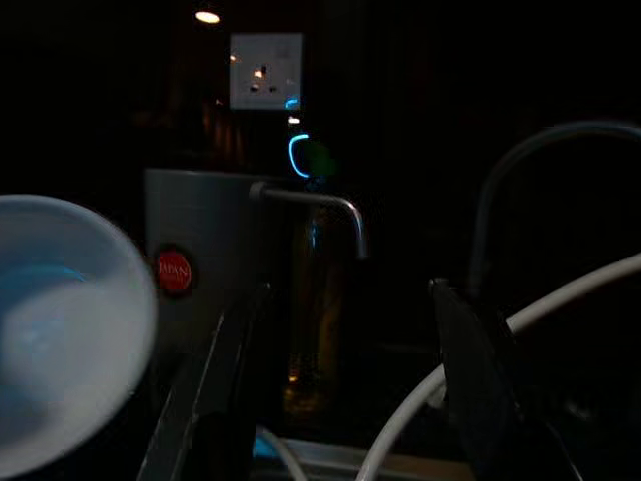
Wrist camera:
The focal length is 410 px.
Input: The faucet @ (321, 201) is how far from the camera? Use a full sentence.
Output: In this image, the depth of the faucet @ (321, 201) is roughly 29.7 centimetres.
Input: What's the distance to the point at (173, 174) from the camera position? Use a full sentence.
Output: From where the picture was taken, the point at (173, 174) is about 32.8 centimetres away.
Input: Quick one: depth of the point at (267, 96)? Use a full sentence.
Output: As far as I can tell, the point at (267, 96) is 45.3 centimetres from the camera.
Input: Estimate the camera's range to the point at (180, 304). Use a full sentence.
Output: From the viewpoint of this photo, the point at (180, 304) is 33.8 centimetres away.
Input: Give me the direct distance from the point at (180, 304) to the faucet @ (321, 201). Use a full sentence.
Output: The segment joining the point at (180, 304) and the faucet @ (321, 201) has a length of 15.0 centimetres.
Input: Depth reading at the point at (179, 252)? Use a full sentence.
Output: The z-distance from the camera to the point at (179, 252) is 33.1 centimetres.
